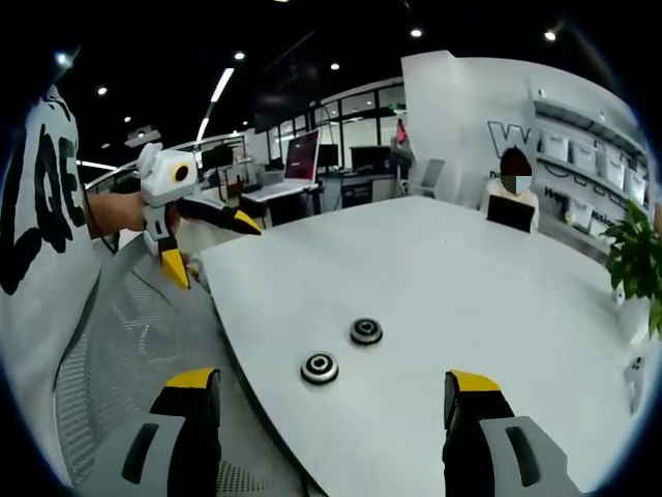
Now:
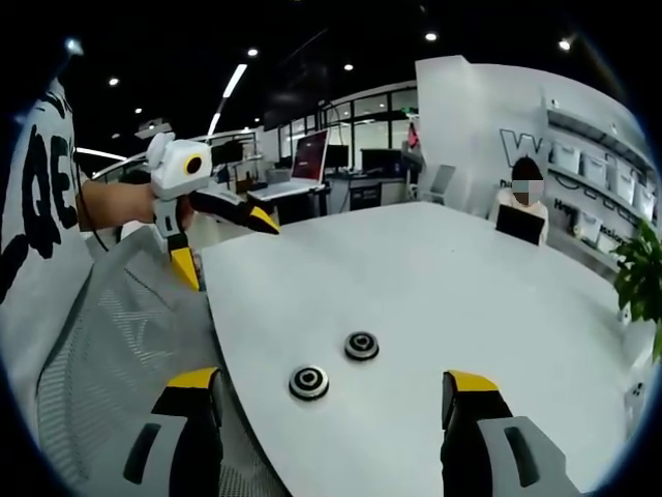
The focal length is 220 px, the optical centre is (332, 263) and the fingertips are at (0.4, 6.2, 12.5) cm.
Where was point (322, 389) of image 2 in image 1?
[332, 373]
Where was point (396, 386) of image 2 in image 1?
[401, 367]
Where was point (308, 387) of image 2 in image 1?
[319, 372]
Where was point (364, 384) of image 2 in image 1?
[371, 368]
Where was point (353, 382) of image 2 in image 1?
[360, 366]
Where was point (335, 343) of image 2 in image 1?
[341, 330]
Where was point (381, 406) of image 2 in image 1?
[388, 386]
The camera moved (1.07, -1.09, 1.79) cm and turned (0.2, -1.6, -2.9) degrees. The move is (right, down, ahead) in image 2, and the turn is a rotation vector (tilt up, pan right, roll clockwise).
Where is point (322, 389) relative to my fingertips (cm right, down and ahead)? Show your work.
Match in image 1: (332, 373)
Lens distortion: too large to triangulate
Depth ≈ 20.5 cm
Right of the camera ≈ -1.1 cm
Down from the camera ≈ 13.3 cm
From the fingertips = (right, down, depth) - fingertips = (-1.1, 13.3, 20.5) - (0.4, 6.2, 12.5) = (-1.5, 7.1, 8.0) cm
Would closing now pinch that exact spot? no
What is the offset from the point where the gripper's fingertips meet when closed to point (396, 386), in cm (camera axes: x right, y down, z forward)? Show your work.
Match in image 1: (401, 367)
Lens distortion: too large to triangulate
Depth ≈ 22.0 cm
Right of the camera ≈ 7.5 cm
Down from the camera ≈ 14.3 cm
From the fingertips = (right, down, depth) - fingertips = (7.5, 14.3, 22.0) - (0.4, 6.2, 12.5) = (7.1, 8.1, 9.5) cm
Would closing now pinch that exact spot? no
